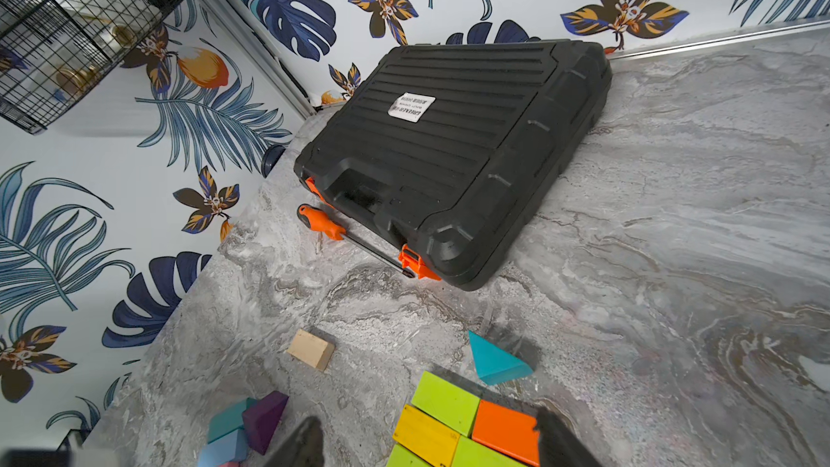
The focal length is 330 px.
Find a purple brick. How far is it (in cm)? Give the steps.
Pixel: (263, 416)
Edges: (243, 411), (277, 426)
Size in pixels = sqrt((277 - 243)**2 + (426 - 411)**2) = 37 px
True size ~ 3.9 cm
Distance from the camera = focal length * true size / size in pixels = 330 * 3.9 / 37 = 34.8 cm
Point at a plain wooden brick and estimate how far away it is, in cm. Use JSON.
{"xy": [312, 349], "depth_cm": 38.0}
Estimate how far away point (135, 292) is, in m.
0.608
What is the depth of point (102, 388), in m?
0.586
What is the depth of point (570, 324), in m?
0.280
